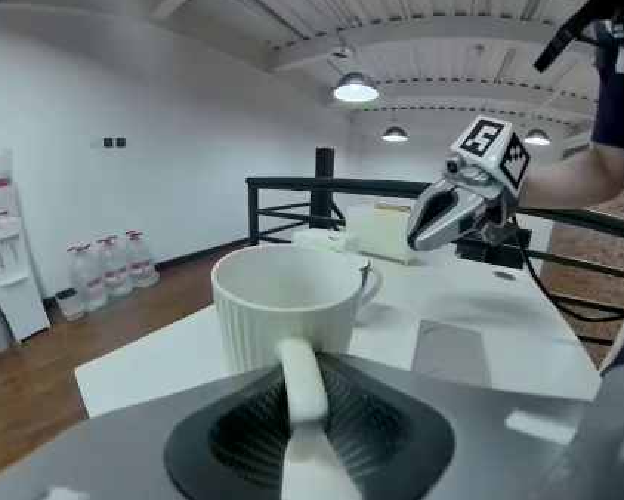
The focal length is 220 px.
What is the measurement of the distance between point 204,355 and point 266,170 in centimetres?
275.7

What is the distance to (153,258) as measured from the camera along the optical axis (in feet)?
5.914

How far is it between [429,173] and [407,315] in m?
4.092

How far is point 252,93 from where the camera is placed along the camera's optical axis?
2.220m

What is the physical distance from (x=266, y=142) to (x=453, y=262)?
2612 mm

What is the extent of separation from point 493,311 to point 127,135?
92.53 inches

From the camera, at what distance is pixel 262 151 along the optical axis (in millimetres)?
2573

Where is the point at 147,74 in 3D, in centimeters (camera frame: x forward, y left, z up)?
(132.6, 137.7, 151.0)

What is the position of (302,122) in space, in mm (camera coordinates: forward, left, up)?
(2983, 120, 1854)

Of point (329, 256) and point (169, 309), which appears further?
point (169, 309)

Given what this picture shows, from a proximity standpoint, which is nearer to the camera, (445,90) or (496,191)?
(496,191)

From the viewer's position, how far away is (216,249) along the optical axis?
7.766 feet

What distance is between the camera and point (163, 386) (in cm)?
17.4

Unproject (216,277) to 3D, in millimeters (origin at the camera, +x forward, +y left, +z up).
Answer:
(122, 55, -16)

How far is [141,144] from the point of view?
4.904 feet

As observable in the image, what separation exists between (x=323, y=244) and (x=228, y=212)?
2193mm

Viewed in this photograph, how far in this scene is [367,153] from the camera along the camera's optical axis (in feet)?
13.332

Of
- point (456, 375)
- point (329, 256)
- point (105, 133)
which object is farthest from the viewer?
point (105, 133)

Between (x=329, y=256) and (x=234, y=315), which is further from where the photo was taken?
(x=329, y=256)

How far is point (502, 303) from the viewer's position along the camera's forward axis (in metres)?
0.353

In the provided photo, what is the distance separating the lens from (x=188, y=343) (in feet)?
0.786

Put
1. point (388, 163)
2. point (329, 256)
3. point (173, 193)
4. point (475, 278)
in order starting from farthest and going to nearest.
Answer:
1. point (388, 163)
2. point (173, 193)
3. point (475, 278)
4. point (329, 256)

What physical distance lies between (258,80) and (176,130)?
120.7 centimetres
